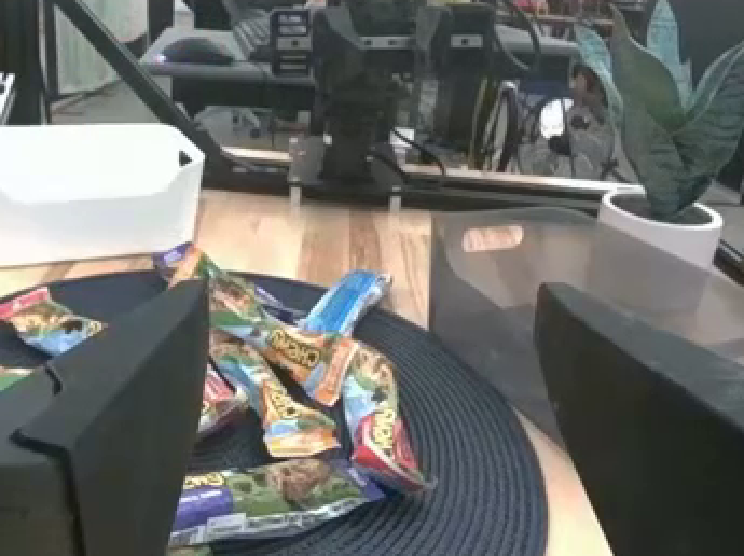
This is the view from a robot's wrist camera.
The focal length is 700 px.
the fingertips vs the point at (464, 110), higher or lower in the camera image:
Lower.
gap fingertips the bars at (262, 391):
282 millimetres.
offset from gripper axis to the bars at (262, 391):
Left: 35 millimetres, then down: 177 millimetres.
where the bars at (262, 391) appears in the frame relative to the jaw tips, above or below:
Below.
